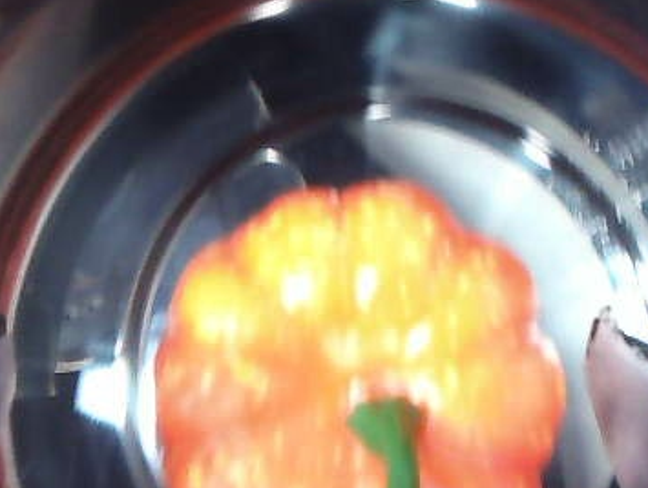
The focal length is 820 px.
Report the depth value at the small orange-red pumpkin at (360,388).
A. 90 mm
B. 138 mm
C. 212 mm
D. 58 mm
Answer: B. 138 mm
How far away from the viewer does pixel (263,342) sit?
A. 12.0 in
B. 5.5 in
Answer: B. 5.5 in
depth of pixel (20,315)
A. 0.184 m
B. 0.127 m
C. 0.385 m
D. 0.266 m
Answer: A. 0.184 m
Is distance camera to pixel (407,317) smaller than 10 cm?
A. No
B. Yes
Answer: A. No
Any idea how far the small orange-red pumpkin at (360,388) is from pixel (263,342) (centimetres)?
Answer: 1.8 cm
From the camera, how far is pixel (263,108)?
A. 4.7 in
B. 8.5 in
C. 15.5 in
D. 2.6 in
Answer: B. 8.5 in
